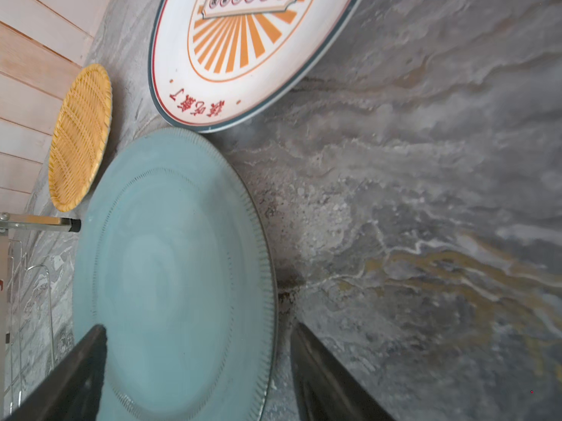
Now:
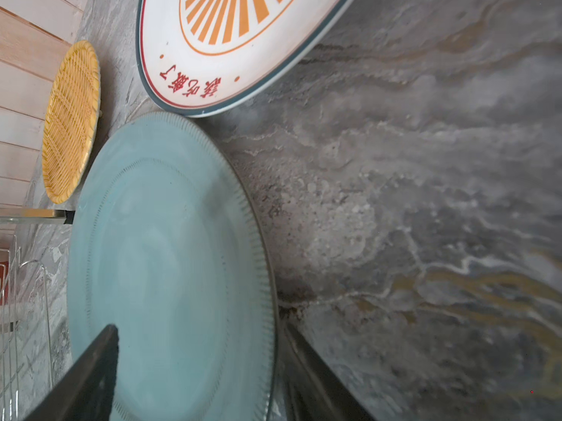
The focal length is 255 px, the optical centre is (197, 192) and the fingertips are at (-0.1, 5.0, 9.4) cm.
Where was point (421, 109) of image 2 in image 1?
[383, 129]
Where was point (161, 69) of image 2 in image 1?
[171, 91]
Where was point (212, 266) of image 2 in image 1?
[216, 260]
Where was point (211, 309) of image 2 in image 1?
[215, 298]
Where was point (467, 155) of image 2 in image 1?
[416, 164]
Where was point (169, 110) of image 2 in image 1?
[179, 126]
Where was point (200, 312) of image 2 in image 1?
[205, 301]
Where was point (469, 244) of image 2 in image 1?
[420, 231]
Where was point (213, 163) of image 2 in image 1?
[218, 170]
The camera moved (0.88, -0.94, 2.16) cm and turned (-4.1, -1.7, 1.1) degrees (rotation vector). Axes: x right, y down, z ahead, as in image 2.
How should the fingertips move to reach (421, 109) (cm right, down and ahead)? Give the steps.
Same point in image 1: (383, 129)
Lens distortion: small
With the camera's turn undone = (383, 129) rotated by (4.1, 1.7, -1.1) degrees = (398, 104)
Parallax in x = 398 - 421 = -23 px
Pixels from centre = 398 - 197 = 201 px
Depth = (focal length * move right - pixels from centre * move ahead) / parallax = (255 * 0.88 - 201 * 2.16) / (-23) = (224.4 - 434.16) / (-23) = -209.76 / (-23) = 9.1 cm
Right of the camera: about 8.1 cm
Down from the camera: about -2.8 cm
Offset = (right, down, depth) - fingertips = (8.1, -2.8, 9.1) - (-0.1, 5.0, 9.4) = (8.2, -7.8, -0.3) cm
Between the fingers? no
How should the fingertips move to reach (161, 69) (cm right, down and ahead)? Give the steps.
Same point in image 1: (171, 91)
Lens distortion: small
With the camera's turn undone = (171, 91) rotated by (4.1, 1.7, -1.1) degrees = (176, 70)
Parallax in x = 176 - 161 = 15 px
Pixels from centre = 176 - 197 = -21 px
Depth = (focal length * move right - pixels from centre * move ahead) / parallax = (255 * 0.88 - (-21) * 2.16) / 15 = (224.4 - (-45.36)) / 15 = 269.76 / 15 = 18.0 cm
Right of the camera: about -2.5 cm
Down from the camera: about -8.2 cm
Offset = (right, down, depth) - fingertips = (-2.5, -8.2, 18.0) - (-0.1, 5.0, 9.4) = (-2.4, -13.2, 8.6) cm
Between the fingers? no
